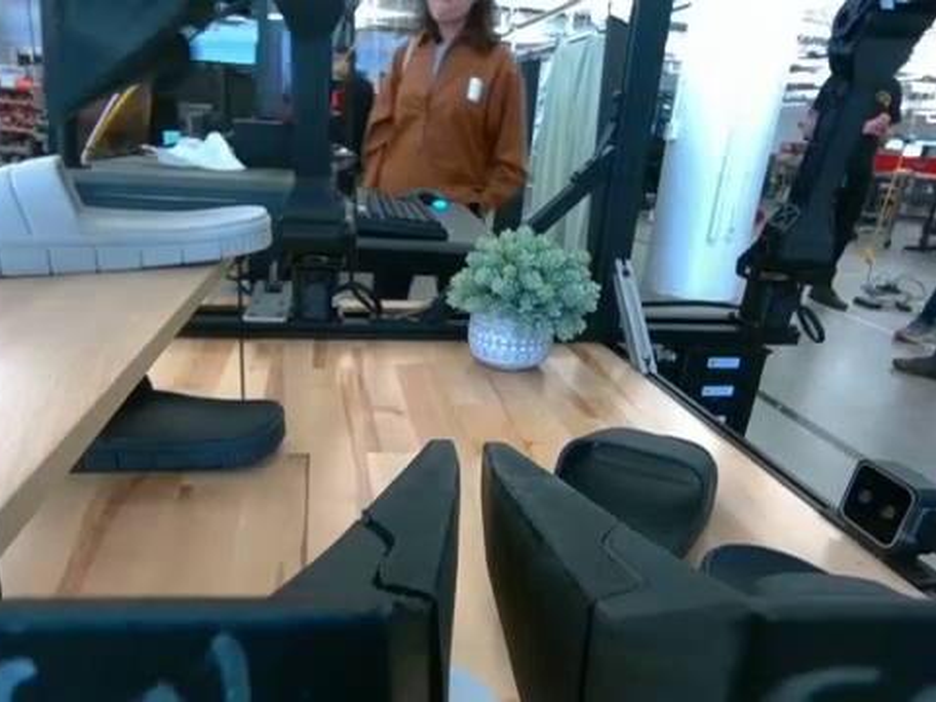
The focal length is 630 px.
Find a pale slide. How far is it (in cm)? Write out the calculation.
Pixel: (6, 225)
Opposite edges: (32, 161), (38, 274)
Apparent span = √((38 - 32)² + (274 - 161)²) = 113 px
True span ≈ 7.0 cm
Distance = focal length × true span / apparent span = 630 × 7.0 / 113 = 39.0 cm
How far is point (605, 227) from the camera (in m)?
0.740
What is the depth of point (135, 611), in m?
0.034
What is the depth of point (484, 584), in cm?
32.5
